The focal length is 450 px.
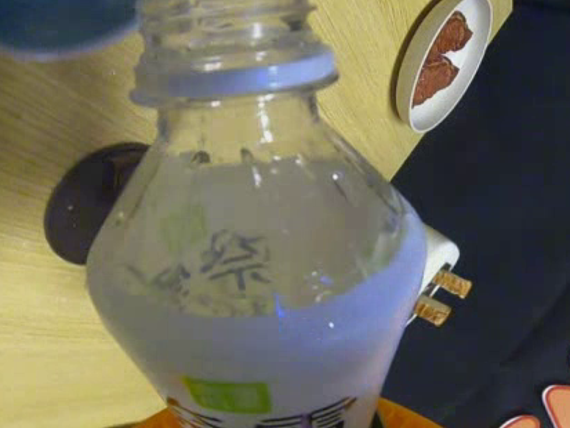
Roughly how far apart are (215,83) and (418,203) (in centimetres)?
60.7

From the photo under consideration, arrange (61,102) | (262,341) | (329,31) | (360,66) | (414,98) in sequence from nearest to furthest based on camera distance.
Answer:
(262,341), (61,102), (329,31), (360,66), (414,98)

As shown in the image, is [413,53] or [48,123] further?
[413,53]

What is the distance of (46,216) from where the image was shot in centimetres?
25.8

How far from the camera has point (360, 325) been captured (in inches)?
2.76

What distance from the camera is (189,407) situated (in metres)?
0.083

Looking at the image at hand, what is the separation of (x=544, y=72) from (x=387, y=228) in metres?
0.725

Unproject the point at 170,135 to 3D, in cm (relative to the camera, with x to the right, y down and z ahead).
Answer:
(-1.9, -1.5, 7.4)

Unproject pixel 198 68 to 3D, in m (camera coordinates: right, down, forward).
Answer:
(-0.013, -0.025, 0.065)

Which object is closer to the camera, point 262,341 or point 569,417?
point 262,341

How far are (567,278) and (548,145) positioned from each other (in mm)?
225

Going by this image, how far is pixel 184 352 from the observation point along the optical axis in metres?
0.068

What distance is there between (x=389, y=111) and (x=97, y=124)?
36.7 cm

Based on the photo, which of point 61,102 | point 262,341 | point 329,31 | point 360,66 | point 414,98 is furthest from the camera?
point 414,98

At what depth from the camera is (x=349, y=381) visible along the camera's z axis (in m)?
0.079

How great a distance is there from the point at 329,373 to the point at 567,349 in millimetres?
581

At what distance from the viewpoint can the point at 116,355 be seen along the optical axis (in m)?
0.440

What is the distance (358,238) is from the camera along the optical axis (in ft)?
0.242

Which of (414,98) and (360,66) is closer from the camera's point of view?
(360,66)

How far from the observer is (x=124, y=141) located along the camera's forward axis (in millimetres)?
273

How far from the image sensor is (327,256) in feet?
0.231

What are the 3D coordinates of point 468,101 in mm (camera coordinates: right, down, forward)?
(289, -204, 653)

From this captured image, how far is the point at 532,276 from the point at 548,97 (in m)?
0.324
